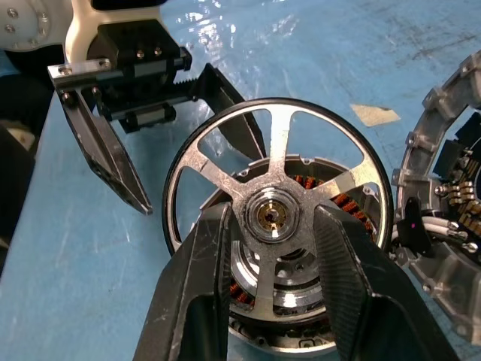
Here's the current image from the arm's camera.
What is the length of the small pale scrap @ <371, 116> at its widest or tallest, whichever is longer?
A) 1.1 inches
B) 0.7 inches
A
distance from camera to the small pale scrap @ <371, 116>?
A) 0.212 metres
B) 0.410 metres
A
